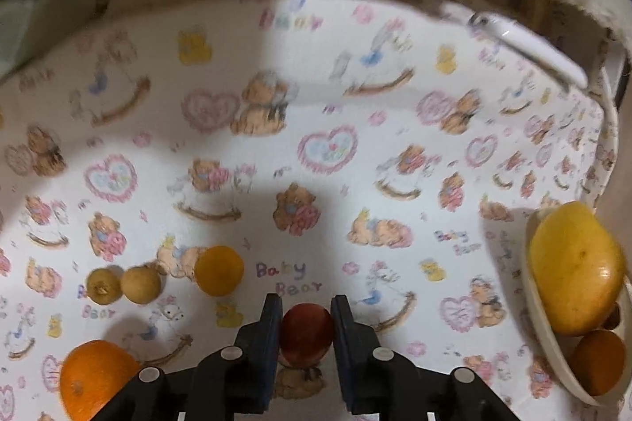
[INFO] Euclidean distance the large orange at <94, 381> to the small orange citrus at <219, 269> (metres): 0.087
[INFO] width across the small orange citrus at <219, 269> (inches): 1.0
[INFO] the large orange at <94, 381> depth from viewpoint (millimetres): 74
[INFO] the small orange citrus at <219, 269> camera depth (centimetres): 13.8
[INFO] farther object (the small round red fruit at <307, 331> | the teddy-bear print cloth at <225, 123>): teddy-bear print cloth
